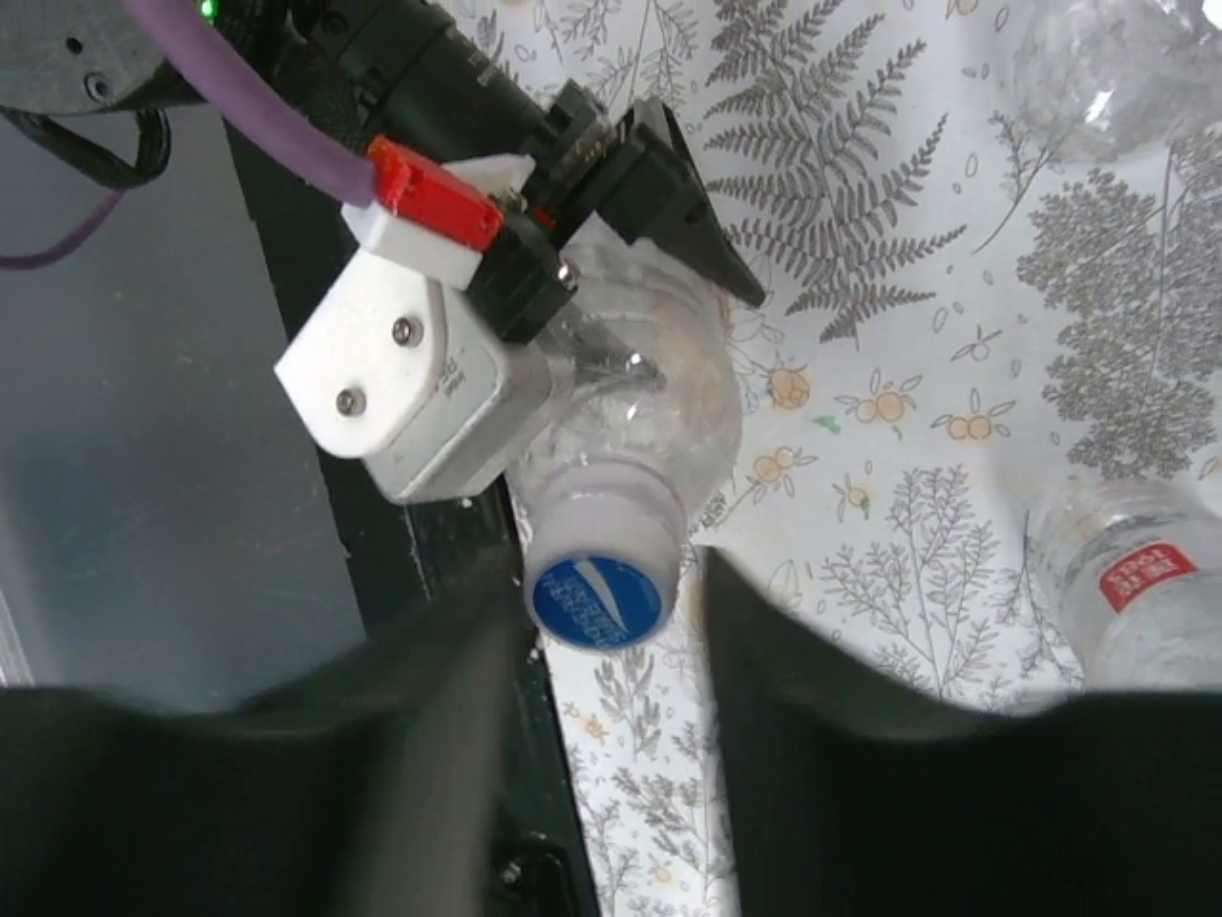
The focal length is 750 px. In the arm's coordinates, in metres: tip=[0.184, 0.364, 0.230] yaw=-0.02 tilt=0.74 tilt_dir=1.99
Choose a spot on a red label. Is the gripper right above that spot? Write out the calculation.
Red label: pixel (1152, 564)
Going straight down, the gripper lands at: (604, 563)
Offset right in the image ≈ 0.126 m
Offset up in the image ≈ -0.024 m
Image right, in the arm's axes = (cos(yaw), sin(yaw)) = (cos(-0.02), sin(-0.02)) = (1.000, -0.020)
Image up, in the arm's axes = (-sin(yaw), cos(yaw)) = (0.020, 1.000)
Move = offset right × image right + offset up × image up = 0.126 × (1.000, -0.020) + (-0.024) × (0.020, 1.000) = (0.126, -0.027) m
Goal = tip + move = (0.184, 0.364) + (0.126, -0.027) = (0.310, 0.337) m
Distance to move = √(0.126² + (-0.027)²) = 0.129 m
Lined up (within 0.02 m)? 0.129 ≥ 0.02, so no
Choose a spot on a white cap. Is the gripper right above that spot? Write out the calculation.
White cap: pixel (604, 549)
Going straight down, the gripper lands at: (604, 563)
Offset right in the image ≈ 0.005 m
Offset up in the image ≈ 0.007 m
Image right, in the arm's axes = (cos(yaw), sin(yaw)) = (cos(-0.02), sin(-0.02)) = (1.000, -0.020)
Image up, in the arm's axes = (-sin(yaw), cos(yaw)) = (0.020, 1.000)
Move = offset right × image right + offset up × image up = 0.005 × (1.000, -0.020) + 0.007 × (0.020, 1.000) = (0.005, 0.007) m
Goal = tip + move = (0.184, 0.364) + (0.005, 0.007) = (0.189, 0.371) m
Distance to move = √(0.005² + 0.007²) = 0.009 m
Lined up (within 0.02 m)? 0.009 < 0.02, so yes
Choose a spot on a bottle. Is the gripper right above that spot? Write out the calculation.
Bottle: pixel (613, 482)
Going straight down, the gripper lands at: (604, 563)
Offset right in the image ≈ 0.000 m
Offset up in the image ≈ 0.015 m
Image right, in the arm's axes = (cos(yaw), sin(yaw)) = (cos(-0.02), sin(-0.02)) = (1.000, -0.020)
Image up, in the arm's axes = (-sin(yaw), cos(yaw)) = (0.020, 1.000)
Move = offset right × image right + offset up × image up = 0.000 × (1.000, -0.020) + 0.015 × (0.020, 1.000) = (0.000, 0.015) m
Goal = tip + move = (0.184, 0.364) + (0.000, 0.015) = (0.184, 0.379) m
Distance to move = √(0.000² + 0.015²) = 0.015 m
Lined up (within 0.02 m)? 0.015 < 0.02, so yes
